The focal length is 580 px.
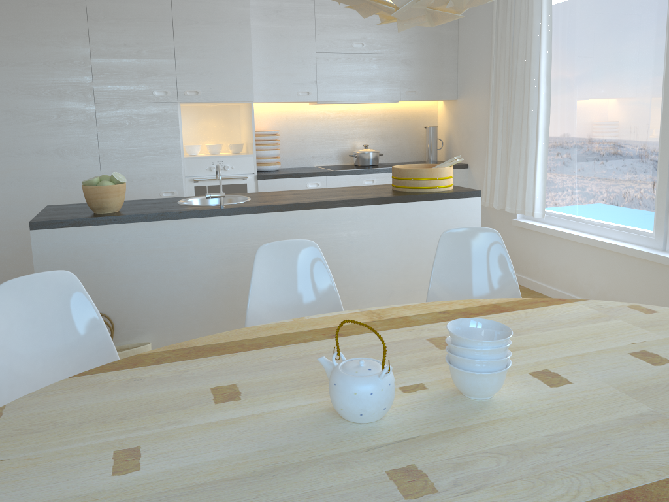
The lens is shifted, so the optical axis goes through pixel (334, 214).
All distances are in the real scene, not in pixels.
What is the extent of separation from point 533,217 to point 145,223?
314 cm

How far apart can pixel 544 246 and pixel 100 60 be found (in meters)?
3.64

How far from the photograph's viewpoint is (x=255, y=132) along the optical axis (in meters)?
5.08

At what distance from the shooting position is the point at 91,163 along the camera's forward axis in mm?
4366

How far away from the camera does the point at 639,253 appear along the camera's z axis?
11.7 ft

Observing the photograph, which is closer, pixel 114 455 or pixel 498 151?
pixel 114 455

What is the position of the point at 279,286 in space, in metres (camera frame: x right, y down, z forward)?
(-0.22, 0.29, 2.33)

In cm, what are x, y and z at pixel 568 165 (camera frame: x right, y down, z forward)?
(174, -36, 430)

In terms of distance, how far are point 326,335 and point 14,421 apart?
0.84 meters

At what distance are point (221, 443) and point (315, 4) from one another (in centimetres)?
440

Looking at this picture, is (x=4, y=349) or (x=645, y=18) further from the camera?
(x=645, y=18)

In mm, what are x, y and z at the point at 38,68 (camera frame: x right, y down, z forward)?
(-2131, -1051, 4158)

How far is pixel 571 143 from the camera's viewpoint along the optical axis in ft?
14.0

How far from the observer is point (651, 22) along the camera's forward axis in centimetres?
353

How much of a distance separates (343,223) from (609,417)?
2.03 meters

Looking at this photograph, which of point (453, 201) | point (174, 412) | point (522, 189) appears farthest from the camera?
point (522, 189)

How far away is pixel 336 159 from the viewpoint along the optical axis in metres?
5.62

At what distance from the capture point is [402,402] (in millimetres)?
1331

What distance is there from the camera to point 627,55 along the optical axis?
12.2 ft

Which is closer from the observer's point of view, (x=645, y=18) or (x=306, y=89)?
(x=645, y=18)

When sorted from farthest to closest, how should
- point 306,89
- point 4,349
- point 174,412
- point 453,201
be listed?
point 306,89
point 453,201
point 4,349
point 174,412

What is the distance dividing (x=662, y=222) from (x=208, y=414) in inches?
126

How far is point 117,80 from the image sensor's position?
434 centimetres
